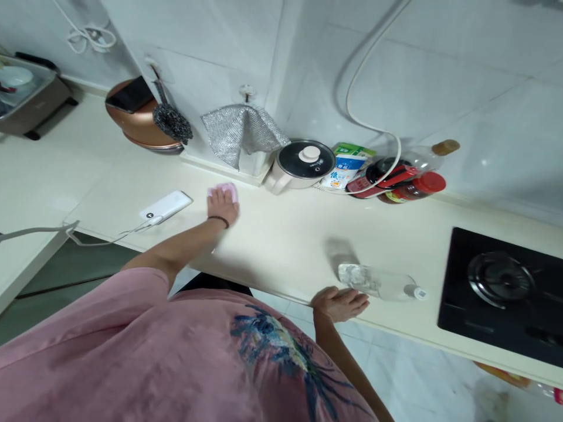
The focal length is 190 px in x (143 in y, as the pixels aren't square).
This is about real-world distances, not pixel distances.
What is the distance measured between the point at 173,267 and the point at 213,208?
26.7 cm

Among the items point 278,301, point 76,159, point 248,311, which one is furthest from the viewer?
point 278,301

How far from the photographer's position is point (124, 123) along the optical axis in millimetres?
418

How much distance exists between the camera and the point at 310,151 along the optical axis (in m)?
0.512

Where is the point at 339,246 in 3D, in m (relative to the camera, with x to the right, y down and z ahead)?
(0.179, 0.150, 0.632)

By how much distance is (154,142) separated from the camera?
0.503 meters

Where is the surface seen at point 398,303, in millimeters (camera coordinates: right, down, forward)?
(347, 372, 636)

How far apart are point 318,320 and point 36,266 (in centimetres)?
84.0

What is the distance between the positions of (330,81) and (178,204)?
540 millimetres

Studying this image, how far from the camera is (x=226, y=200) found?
1.875 ft

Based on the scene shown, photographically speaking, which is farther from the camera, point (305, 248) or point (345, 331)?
point (345, 331)

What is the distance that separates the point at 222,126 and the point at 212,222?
0.297 meters

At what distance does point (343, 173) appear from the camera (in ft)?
2.133

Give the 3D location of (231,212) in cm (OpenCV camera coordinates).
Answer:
(-15.3, 0.5, 54.7)

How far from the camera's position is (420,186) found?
59.1 centimetres

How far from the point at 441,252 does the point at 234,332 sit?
78.9 centimetres

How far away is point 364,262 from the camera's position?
2.125 feet

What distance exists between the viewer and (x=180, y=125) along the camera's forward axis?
35.8 cm

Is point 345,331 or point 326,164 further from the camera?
point 345,331

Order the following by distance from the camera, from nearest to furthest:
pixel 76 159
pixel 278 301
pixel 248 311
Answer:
pixel 248 311 → pixel 76 159 → pixel 278 301

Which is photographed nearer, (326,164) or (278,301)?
(326,164)

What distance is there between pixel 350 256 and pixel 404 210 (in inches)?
11.41

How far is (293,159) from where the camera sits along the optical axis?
57.6 cm
